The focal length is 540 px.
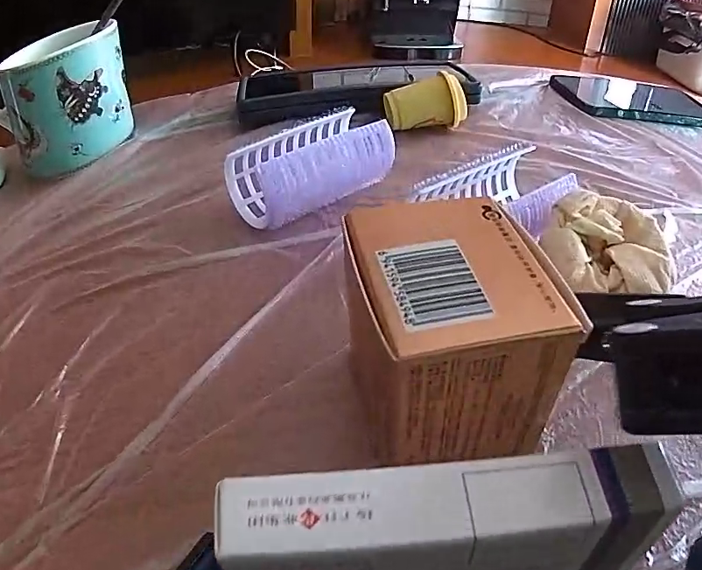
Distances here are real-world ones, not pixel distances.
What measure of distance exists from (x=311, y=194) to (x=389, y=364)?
0.13 metres

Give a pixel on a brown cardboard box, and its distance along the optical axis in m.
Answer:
(456, 331), 0.111 m

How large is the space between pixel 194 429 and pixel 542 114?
0.984ft

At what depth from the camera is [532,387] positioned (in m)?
0.12

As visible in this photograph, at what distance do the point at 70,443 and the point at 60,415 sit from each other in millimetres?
14

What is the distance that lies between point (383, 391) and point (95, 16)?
1.46 meters

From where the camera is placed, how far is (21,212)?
0.28m

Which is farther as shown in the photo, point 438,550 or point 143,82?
point 143,82

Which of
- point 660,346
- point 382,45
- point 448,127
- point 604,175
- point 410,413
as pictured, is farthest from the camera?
point 382,45

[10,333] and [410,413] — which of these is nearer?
[410,413]

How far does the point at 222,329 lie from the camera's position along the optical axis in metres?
0.19

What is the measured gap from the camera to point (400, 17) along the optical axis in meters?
1.23

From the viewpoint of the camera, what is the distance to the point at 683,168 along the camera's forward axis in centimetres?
29.5

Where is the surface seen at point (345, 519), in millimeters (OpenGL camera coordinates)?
(-2, -40, -87)

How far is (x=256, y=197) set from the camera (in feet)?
0.75

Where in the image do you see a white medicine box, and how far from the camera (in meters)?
[439, 540], 0.084 meters

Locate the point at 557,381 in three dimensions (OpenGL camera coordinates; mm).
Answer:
(51, -23, -125)

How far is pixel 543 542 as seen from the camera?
87mm

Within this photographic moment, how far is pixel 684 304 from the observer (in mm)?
95
